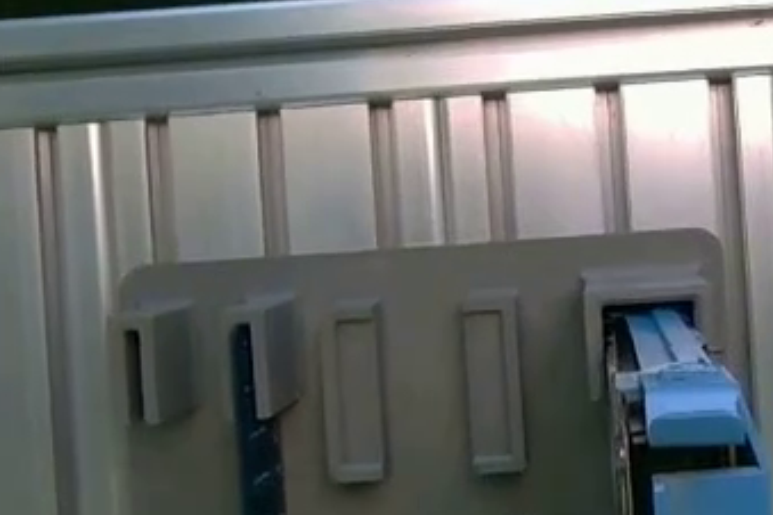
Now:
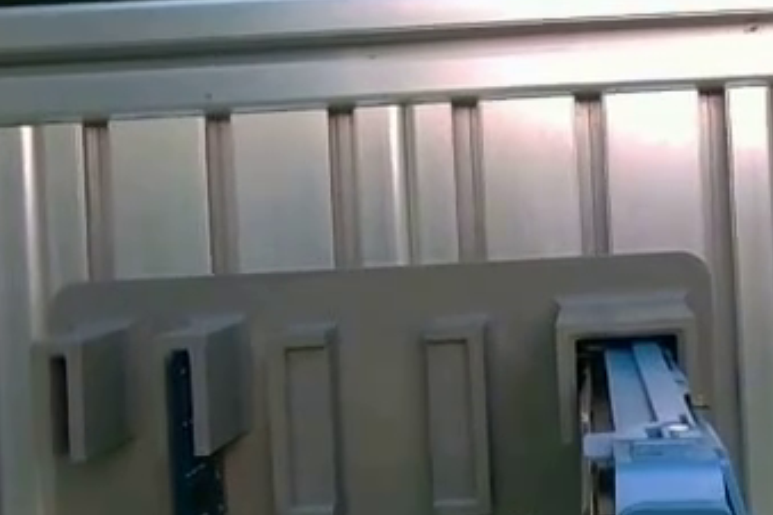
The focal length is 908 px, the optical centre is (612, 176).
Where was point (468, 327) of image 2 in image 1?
[501, 299]
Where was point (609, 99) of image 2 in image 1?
[626, 89]
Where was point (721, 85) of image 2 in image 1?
[729, 75]
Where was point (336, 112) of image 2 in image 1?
[375, 106]
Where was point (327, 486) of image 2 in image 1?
[375, 446]
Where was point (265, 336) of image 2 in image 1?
[317, 310]
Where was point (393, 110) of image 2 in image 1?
[428, 103]
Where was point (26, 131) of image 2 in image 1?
[93, 127]
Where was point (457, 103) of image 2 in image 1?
[486, 96]
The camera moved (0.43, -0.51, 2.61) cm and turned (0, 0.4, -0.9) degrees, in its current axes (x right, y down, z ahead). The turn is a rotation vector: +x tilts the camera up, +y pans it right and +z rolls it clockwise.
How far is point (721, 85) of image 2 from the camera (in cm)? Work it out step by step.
Same point in image 1: (729, 75)
Lens distortion: small
Without the rotation = (729, 75) rotated by (0, -0.4, 0.9) degrees = (724, 77)
Parallax in y = 77 - 85 = -8 px, too small to triangulate
Depth by eye ≈ 29.2 cm
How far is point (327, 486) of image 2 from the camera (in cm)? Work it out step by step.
Same point in image 1: (375, 446)
Lens distortion: small
Without the rotation = (375, 446) rotated by (0, -0.4, 0.9) degrees = (364, 443)
Parallax in y = 443 - 486 = -43 px
Pixels from centre = 443 - 176 = 267 px
Depth = (focal length × move down - pixels from centre × move ahead) / parallax = (908 × (-0.51) - 267 × 2.61) / (-43) = (-463.08 - 696.87) / (-43) = -1159.95 / (-43) = 27.0 cm
